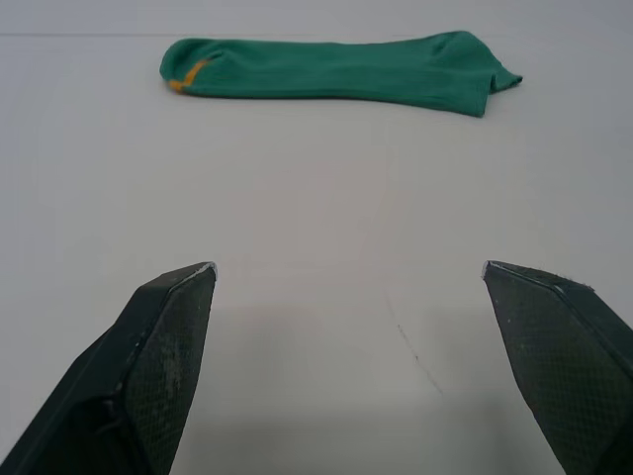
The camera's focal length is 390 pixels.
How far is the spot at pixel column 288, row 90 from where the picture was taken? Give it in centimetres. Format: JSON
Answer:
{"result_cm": 24.0}
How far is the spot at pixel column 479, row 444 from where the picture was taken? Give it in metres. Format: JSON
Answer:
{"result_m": 0.094}
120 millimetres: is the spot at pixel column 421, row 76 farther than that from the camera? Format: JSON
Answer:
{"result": true}
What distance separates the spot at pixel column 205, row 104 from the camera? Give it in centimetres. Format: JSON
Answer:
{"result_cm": 23.8}
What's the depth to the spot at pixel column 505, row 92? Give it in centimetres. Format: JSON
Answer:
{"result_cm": 24.3}
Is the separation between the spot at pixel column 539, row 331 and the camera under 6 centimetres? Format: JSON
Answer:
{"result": false}
